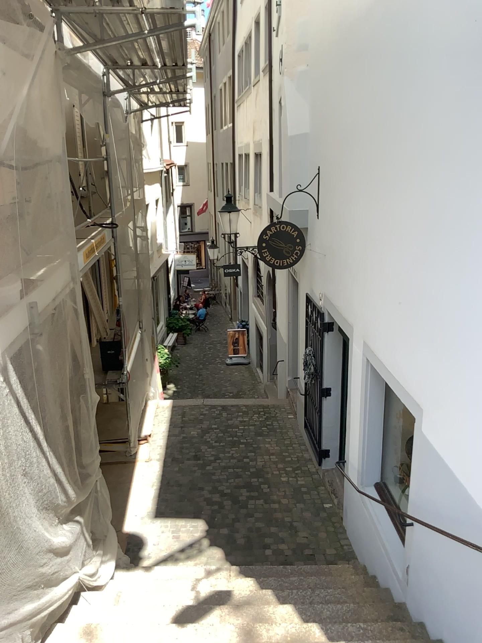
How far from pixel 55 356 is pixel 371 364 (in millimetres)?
2537

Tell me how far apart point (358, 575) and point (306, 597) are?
0.77 meters

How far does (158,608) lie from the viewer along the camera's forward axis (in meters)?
3.76

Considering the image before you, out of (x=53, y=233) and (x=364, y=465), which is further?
(x=364, y=465)

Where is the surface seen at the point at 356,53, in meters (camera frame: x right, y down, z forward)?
(0.93, -2.17, 4.34)

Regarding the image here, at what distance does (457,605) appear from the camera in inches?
114

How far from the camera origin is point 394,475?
4414 mm

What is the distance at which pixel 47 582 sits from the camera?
317 cm

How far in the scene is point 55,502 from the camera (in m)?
3.23

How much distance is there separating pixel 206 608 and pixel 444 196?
3.15 metres

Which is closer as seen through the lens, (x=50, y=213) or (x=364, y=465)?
(x=50, y=213)

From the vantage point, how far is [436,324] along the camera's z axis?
3.05 meters

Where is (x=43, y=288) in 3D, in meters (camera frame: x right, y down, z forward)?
(-1.21, -0.19, 3.24)

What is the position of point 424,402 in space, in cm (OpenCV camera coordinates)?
(111, 50, 325)

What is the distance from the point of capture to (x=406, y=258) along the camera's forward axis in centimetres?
346

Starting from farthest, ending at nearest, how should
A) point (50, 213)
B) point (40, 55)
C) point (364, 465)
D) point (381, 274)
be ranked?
point (364, 465) → point (381, 274) → point (50, 213) → point (40, 55)

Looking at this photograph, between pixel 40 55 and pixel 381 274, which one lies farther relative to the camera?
pixel 381 274

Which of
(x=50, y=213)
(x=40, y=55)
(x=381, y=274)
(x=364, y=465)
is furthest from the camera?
(x=364, y=465)

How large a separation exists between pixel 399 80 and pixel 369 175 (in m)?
0.85

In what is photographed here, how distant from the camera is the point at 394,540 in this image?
13.1ft

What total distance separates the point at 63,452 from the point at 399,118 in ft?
10.1

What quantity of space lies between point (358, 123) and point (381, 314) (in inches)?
63.3

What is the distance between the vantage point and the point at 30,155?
295 centimetres
